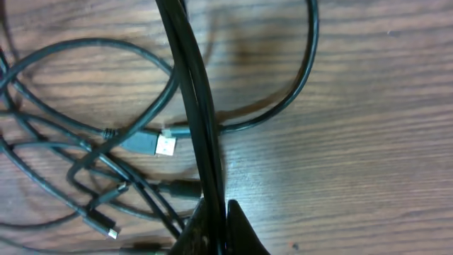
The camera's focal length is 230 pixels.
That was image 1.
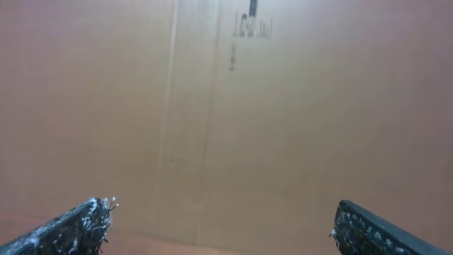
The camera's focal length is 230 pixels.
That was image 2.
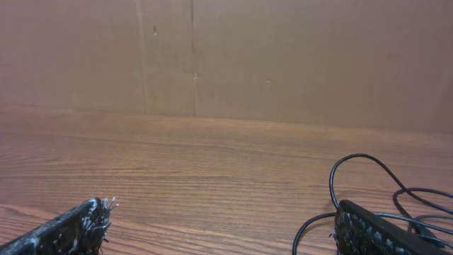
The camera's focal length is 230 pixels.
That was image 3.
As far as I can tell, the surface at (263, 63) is 0.573 meters from the camera.
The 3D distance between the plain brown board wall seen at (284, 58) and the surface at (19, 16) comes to 0.704 meters.
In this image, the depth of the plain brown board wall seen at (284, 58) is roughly 0.561 meters.
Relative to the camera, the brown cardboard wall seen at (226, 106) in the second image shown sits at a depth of 0.657 meters.
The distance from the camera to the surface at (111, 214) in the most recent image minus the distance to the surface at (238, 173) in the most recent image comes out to -0.093 meters.
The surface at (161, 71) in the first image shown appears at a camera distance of 0.147 meters.
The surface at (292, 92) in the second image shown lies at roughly 0.630 meters from the camera.
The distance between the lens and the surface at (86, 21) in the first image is 0.138 meters.
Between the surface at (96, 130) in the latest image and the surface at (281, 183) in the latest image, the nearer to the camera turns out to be the surface at (281, 183) in the latest image.
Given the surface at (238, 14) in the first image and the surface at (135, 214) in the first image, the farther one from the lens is the surface at (135, 214) in the first image.
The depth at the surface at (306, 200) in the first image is 0.181 meters.
